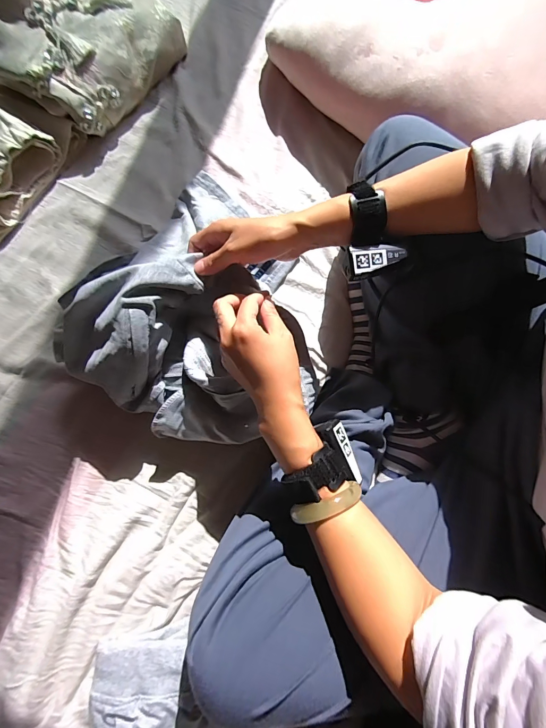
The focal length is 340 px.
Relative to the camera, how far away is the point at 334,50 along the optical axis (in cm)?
46.1

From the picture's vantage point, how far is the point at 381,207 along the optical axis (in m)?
0.32

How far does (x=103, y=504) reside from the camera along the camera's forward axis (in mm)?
467

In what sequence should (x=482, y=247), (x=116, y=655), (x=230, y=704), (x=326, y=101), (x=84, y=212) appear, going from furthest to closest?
(x=84, y=212) > (x=326, y=101) > (x=116, y=655) > (x=482, y=247) > (x=230, y=704)

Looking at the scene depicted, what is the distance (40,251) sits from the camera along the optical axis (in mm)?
559

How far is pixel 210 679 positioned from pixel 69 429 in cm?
34.0

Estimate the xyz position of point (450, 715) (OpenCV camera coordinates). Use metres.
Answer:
(0.109, 0.210, 0.219)

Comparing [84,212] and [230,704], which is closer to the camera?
[230,704]

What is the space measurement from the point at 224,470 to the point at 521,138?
0.49 m

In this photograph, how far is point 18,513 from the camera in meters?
0.48

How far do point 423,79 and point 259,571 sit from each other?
62.1 cm

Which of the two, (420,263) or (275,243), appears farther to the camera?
(420,263)

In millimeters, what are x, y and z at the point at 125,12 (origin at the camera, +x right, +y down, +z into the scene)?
(-247, -595, 533)

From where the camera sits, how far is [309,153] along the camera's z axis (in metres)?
0.54

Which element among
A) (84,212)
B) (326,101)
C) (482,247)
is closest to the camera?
(482,247)

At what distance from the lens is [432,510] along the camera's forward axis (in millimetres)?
370

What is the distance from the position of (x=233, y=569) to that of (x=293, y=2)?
0.85m

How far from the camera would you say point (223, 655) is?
0.31 metres

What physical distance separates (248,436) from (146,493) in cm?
16.5

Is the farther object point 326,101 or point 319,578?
point 326,101

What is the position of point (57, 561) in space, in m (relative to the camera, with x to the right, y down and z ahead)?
(-0.258, 0.235, 0.458)

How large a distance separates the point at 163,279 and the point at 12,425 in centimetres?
32.5

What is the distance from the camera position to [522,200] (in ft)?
0.98
